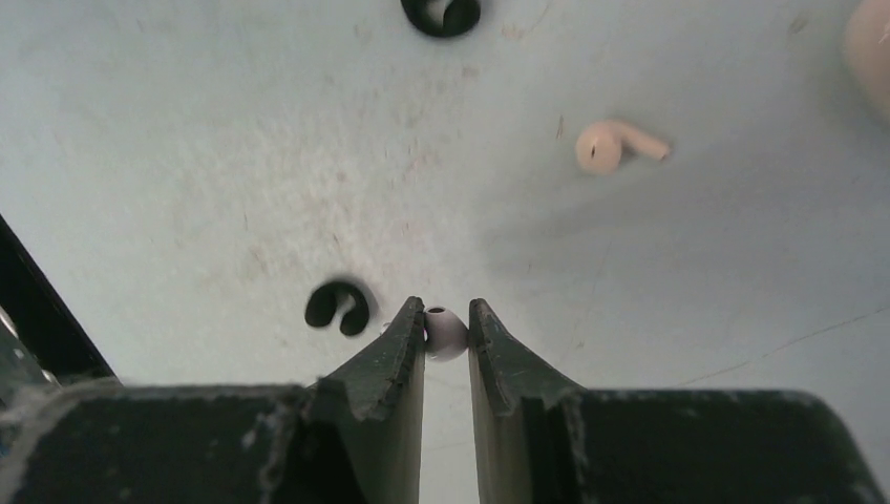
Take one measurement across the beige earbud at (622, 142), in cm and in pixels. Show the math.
True size: about 2.5 cm
Endpoints: (576, 155), (651, 135)
Apparent size = sqrt((651 - 576)^2 + (155 - 135)^2) = 78 px
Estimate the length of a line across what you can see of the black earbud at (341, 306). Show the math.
True size: about 2.6 cm
Endpoints: (309, 298), (370, 314)
Apparent size = sqrt((370 - 309)^2 + (314 - 298)^2) = 63 px
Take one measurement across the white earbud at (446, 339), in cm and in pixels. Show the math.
True size: about 1.8 cm
Endpoints: (445, 309), (448, 359)
Apparent size = sqrt((448 - 445)^2 + (359 - 309)^2) = 50 px
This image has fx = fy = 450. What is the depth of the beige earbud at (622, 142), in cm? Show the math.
Depth = focal length * true size / apparent size = 450 * 2.5 / 78 = 14.4 cm
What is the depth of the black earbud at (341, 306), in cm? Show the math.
Depth = focal length * true size / apparent size = 450 * 2.6 / 63 = 18.6 cm
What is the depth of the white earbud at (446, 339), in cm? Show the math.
Depth = focal length * true size / apparent size = 450 * 1.8 / 50 = 16.2 cm
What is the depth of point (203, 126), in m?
0.18
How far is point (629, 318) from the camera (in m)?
0.18
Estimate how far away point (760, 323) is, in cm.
17.6
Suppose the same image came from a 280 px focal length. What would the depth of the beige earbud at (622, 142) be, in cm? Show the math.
Depth = focal length * true size / apparent size = 280 * 2.5 / 78 = 9.0 cm
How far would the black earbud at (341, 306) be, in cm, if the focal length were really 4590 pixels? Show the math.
Depth = focal length * true size / apparent size = 4590 * 2.6 / 63 = 189.4 cm
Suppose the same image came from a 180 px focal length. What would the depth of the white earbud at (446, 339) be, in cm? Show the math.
Depth = focal length * true size / apparent size = 180 * 1.8 / 50 = 6.5 cm
